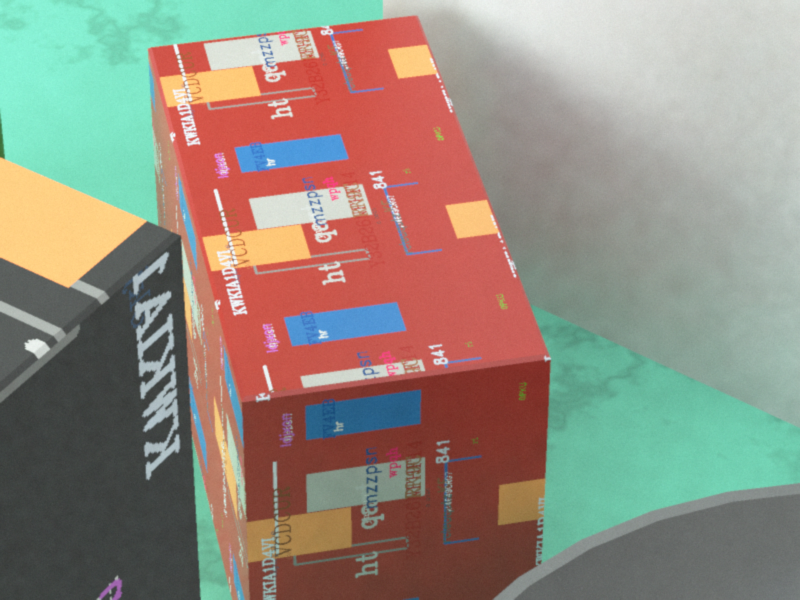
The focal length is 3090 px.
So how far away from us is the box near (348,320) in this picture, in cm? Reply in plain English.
The box near (348,320) appears at a camera distance of 62.1 cm.
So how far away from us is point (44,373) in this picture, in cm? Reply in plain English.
Point (44,373) appears at a camera distance of 43.9 cm.
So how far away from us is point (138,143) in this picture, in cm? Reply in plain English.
Point (138,143) appears at a camera distance of 80.2 cm.
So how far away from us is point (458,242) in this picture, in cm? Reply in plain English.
Point (458,242) appears at a camera distance of 64.0 cm.
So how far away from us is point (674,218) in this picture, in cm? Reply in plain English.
Point (674,218) appears at a camera distance of 70.7 cm.
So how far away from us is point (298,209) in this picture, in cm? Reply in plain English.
Point (298,209) appears at a camera distance of 64.8 cm.
